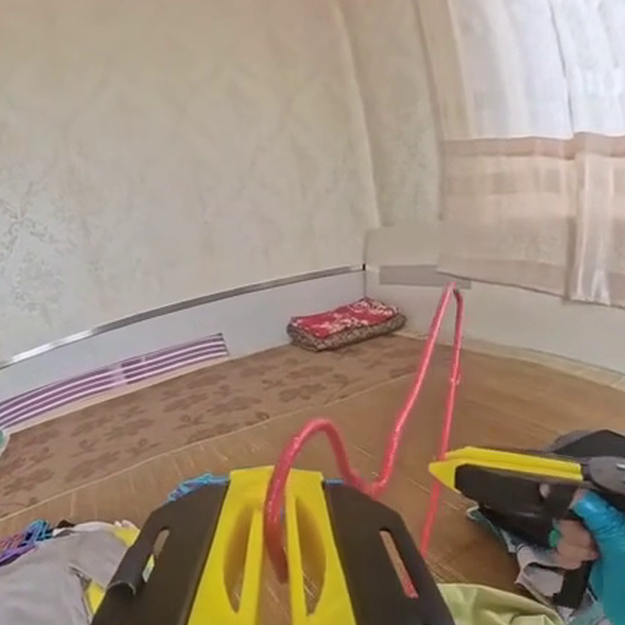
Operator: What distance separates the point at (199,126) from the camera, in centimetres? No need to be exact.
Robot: 208 centimetres.
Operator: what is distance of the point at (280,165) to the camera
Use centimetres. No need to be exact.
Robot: 230 centimetres.
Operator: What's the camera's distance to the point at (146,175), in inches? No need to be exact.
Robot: 77 inches.
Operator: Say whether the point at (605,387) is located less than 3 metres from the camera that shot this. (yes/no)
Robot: Yes.
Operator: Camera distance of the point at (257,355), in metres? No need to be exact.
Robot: 2.14 metres.
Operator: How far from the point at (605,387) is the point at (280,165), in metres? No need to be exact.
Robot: 1.89 metres.
